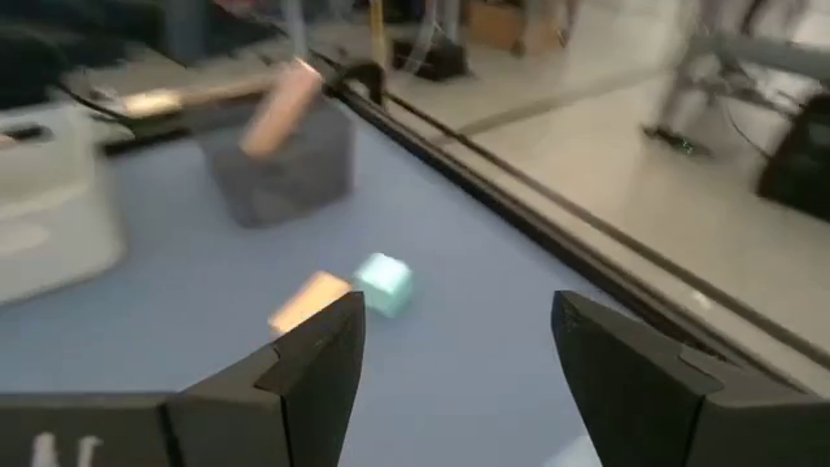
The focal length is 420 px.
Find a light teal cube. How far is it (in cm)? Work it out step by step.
Pixel: (384, 274)
Endpoints: (372, 307), (395, 260)
Apparent size = √((395 - 372)² + (307 - 260)²) = 52 px
True size ≈ 4.1 cm
Distance = focal length × true size / apparent size = 420 × 4.1 / 52 = 33.1 cm
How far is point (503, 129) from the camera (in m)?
2.469
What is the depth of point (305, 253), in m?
0.379
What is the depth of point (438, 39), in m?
3.053
